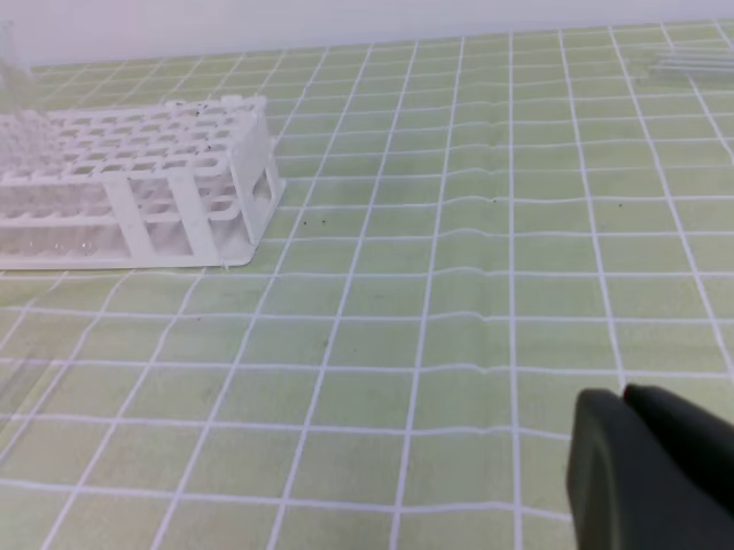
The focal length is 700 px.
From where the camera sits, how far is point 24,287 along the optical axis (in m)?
0.442

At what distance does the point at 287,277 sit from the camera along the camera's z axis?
0.415 metres

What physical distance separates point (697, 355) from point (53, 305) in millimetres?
353

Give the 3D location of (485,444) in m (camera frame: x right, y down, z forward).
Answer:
(0.056, 0.064, 0.298)

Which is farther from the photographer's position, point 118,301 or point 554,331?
point 118,301

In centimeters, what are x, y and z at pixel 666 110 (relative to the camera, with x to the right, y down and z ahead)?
(23.2, -13.7, 52.3)

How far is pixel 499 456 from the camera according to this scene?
0.960ft

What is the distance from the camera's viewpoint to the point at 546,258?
398 millimetres

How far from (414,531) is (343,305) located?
147mm

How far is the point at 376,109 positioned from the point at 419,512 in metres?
0.398

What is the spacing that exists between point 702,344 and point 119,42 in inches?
28.57

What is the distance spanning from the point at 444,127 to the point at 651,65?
194mm

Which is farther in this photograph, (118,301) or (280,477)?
(118,301)

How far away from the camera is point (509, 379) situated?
326mm

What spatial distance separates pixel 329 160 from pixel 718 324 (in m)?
0.294

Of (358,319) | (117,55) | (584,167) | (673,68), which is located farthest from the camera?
(117,55)

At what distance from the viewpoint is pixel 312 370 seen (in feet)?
1.145

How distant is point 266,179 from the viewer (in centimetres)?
46.1

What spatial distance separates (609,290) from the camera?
369 mm

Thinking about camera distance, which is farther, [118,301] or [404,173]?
[404,173]

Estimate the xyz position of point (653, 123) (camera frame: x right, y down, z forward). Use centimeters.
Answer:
(21.6, -12.4, 50.9)

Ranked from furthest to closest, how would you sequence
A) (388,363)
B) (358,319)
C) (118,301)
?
(118,301)
(358,319)
(388,363)

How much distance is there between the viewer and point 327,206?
0.474m
